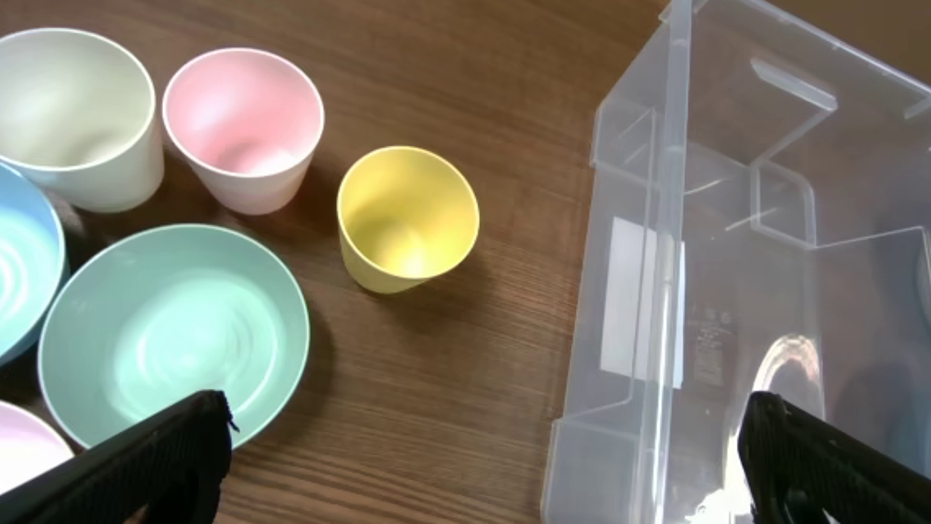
[request] Given that the pink cup at column 242, row 99 won't move, must the light blue bowl at column 15, row 263 go left or right to reach it?
[reply] Right
[request] Is the yellow cup at column 409, row 214 offset to the left relative to the end effector?
[reply] Yep
[request] Starting at the pink cup at column 242, row 99 in the picture, would you move down or up to reach the light blue bowl at column 15, row 263?
[reply] Down
[request] Which sideways direction is away from the pale pink bowl at column 15, row 447 for the gripper, left or right?
[reply] Right
